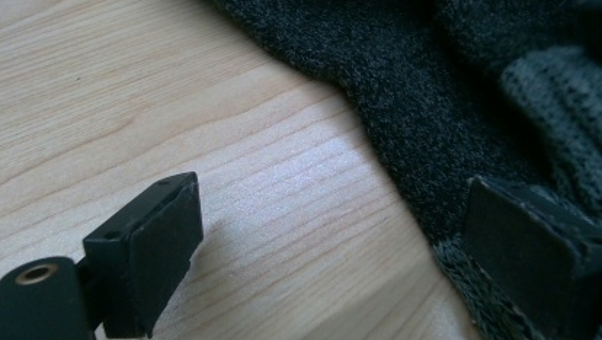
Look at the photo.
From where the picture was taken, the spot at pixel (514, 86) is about 4.1 inches away.
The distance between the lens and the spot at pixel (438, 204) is 4.0 inches.
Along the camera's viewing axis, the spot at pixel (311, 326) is 4.3 inches out.
